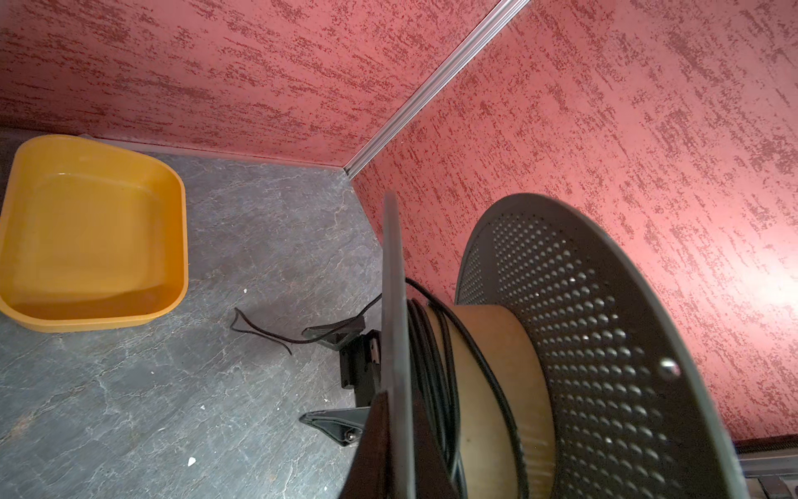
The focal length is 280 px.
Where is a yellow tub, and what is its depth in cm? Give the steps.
Position in the image: (92, 217)
Endpoints: (93, 140), (93, 329)
Size in pixels = 329 - 140 = 189 px
Actual size ≈ 24.8 cm
Depth = focal length * actual size / size in pixels = 280 * 24.8 / 189 = 36.7 cm
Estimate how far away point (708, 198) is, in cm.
54.6
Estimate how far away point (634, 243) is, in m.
0.614
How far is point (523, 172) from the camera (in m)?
0.711
